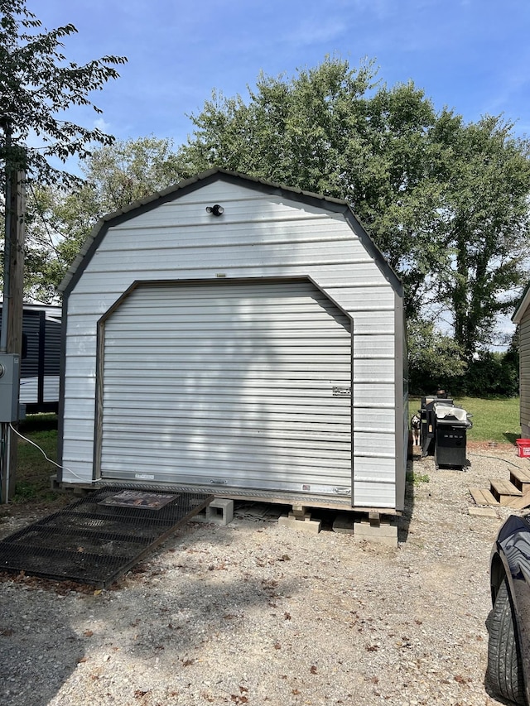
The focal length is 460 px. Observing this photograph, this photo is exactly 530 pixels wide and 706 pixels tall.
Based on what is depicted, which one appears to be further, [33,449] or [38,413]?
[38,413]

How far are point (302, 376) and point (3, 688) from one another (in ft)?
12.7

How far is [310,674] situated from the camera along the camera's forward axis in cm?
276

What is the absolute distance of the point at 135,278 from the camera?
236 inches

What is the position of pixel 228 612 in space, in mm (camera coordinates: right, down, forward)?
(-276, 1940, 3465)

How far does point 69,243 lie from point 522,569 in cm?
1683

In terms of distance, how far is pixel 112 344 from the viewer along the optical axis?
20.3ft

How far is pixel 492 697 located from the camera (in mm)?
2586

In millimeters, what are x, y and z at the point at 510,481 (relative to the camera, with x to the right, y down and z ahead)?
(4122, 2155, 7773)

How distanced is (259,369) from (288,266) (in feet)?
4.26

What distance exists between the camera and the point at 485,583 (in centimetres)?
410

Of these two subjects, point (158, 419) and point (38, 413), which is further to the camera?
point (38, 413)

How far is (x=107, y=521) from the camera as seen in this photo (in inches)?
187

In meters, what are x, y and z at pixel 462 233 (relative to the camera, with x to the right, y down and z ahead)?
(9.65, -5.83, 22.62)

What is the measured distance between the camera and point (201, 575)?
4090 millimetres

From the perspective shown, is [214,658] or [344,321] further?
[344,321]

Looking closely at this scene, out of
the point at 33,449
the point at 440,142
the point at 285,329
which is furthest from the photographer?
the point at 440,142

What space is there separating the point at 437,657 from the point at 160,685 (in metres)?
1.73

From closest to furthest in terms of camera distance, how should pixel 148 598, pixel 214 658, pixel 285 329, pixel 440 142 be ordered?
pixel 214 658
pixel 148 598
pixel 285 329
pixel 440 142

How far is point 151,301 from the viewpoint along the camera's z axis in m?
6.13

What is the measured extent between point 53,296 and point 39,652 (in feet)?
62.8

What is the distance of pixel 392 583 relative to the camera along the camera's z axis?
407cm

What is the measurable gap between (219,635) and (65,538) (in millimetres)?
2000
